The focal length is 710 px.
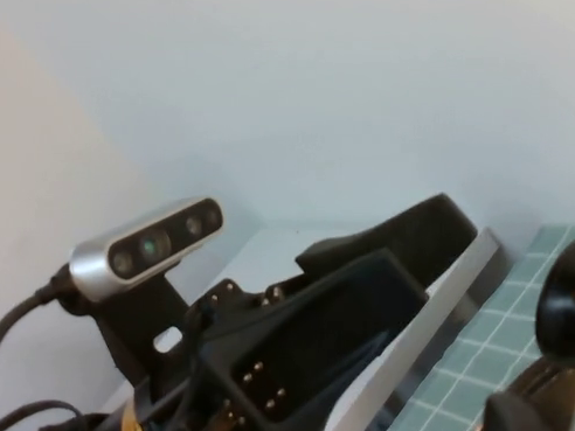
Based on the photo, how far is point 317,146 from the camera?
98.7 cm

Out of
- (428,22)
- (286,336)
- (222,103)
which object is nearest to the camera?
(286,336)

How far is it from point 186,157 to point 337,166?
38.4 centimetres

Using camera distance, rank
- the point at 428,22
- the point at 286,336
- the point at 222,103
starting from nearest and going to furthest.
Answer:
the point at 286,336
the point at 428,22
the point at 222,103

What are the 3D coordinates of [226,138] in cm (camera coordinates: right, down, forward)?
(-9.7, -12.2, 112.3)

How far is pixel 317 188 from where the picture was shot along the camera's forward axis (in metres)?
1.07

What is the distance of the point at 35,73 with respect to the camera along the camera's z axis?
1.24 meters

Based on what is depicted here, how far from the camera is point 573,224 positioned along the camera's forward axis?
0.79m

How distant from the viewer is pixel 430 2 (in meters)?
0.67

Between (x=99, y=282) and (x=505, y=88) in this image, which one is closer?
(x=99, y=282)

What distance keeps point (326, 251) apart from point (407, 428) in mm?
477

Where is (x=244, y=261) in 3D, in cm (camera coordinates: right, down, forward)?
(-7.8, 8.3, 128.5)

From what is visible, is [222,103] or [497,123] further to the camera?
[222,103]

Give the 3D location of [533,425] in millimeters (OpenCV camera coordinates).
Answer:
(35, 30, 100)

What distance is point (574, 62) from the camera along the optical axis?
0.63m

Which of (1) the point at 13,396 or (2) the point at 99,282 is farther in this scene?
(1) the point at 13,396

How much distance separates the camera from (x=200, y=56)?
0.98 metres

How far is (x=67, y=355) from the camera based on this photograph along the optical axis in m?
1.23

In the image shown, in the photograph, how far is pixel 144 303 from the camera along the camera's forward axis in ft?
1.01

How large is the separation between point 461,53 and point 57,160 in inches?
31.56

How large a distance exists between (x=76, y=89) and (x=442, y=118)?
0.76 meters

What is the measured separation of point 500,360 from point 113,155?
2.810 ft

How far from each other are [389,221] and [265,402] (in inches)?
3.47
